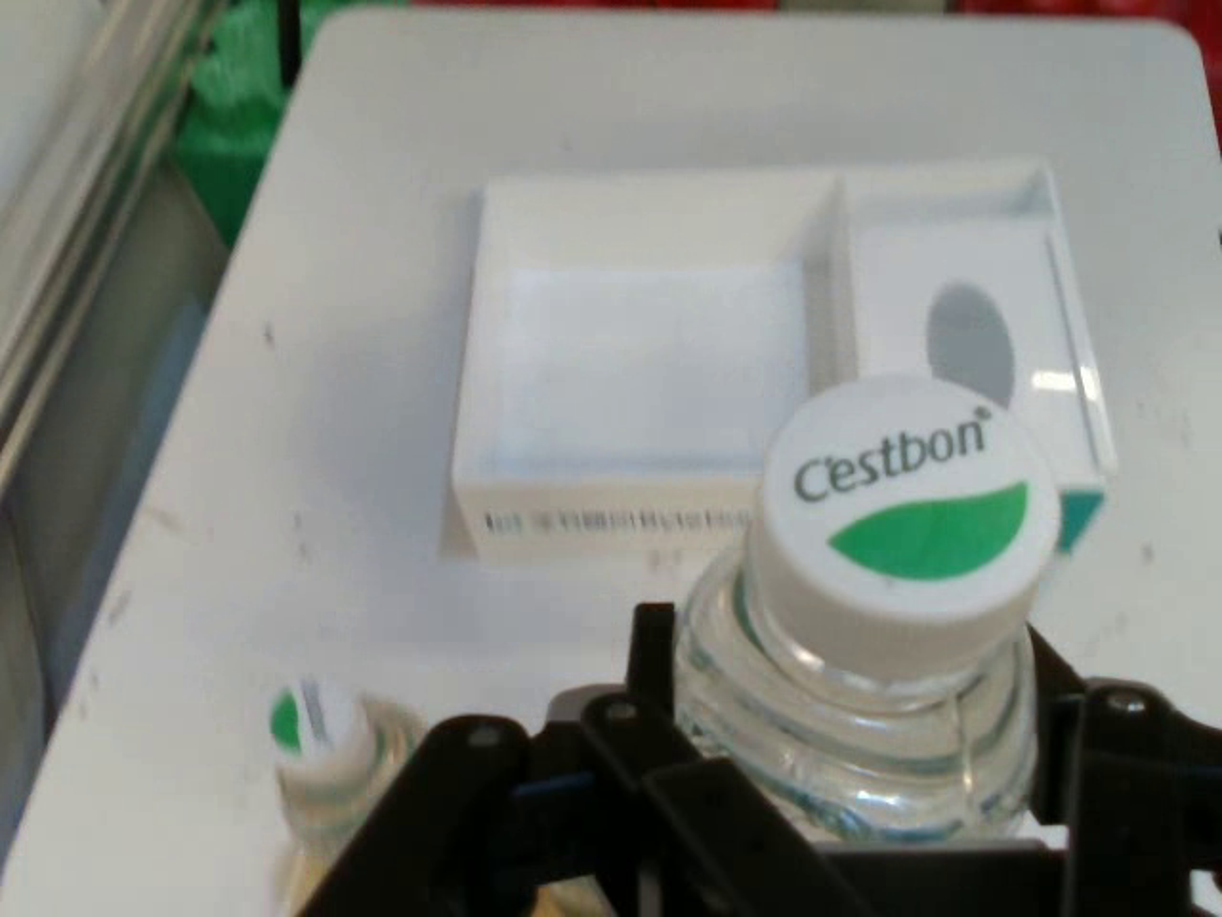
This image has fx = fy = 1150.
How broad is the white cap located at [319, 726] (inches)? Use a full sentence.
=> The physical width of the white cap located at [319, 726] comes out to 1.2 inches.
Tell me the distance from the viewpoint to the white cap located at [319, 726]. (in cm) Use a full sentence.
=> The depth of the white cap located at [319, 726] is 36.2 centimeters.
